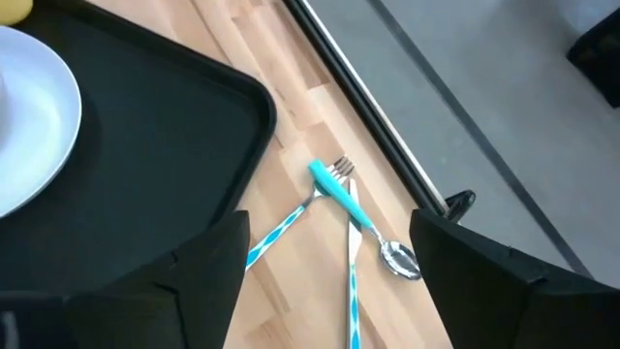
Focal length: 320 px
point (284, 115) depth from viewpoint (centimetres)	44
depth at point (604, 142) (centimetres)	188
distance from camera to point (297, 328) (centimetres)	35
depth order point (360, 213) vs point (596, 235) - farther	point (596, 235)
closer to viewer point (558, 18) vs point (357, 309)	point (357, 309)
